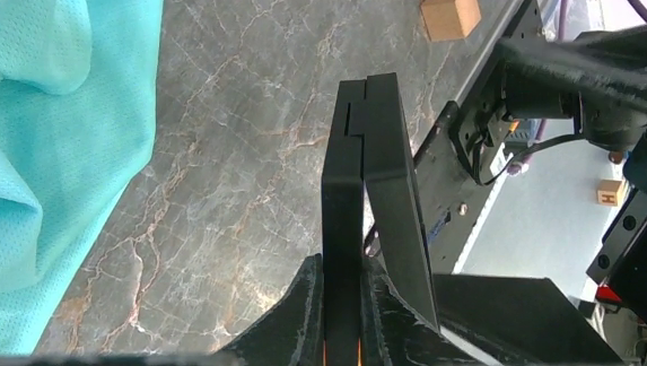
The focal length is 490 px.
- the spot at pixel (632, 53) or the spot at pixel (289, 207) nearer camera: the spot at pixel (632, 53)
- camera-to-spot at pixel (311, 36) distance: 288 mm
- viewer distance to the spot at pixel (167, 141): 231 mm
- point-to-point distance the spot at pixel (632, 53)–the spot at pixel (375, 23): 199 mm
